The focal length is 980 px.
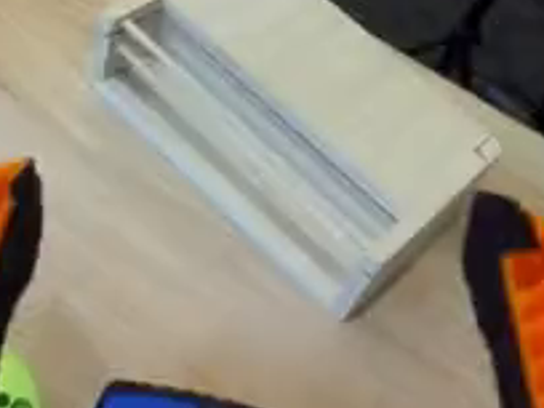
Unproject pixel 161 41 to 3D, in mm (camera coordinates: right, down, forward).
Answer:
(-57, -84, 497)

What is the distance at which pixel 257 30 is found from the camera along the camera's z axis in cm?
49.0

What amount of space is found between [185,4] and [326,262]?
147 mm

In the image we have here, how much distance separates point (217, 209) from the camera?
0.489 meters

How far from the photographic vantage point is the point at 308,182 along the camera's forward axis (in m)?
0.478

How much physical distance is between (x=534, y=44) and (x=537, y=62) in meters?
0.052

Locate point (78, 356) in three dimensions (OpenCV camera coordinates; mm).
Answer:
(-84, 66, 427)

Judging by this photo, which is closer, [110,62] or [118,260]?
[118,260]

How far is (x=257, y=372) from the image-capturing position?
0.446m

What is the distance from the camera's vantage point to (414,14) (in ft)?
6.485

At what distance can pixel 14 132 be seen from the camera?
1.579 feet

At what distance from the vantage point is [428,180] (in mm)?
467

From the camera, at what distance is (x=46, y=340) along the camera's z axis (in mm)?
427

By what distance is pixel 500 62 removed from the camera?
196.6 cm

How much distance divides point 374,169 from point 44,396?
0.181 meters

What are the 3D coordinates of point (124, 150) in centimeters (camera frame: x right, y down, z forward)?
(-7.5, -2.7, 49.3)

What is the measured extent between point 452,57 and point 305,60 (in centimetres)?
127.4

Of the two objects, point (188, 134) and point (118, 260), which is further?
point (188, 134)

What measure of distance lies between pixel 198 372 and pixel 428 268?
137 millimetres

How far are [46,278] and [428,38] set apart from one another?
160.3 centimetres
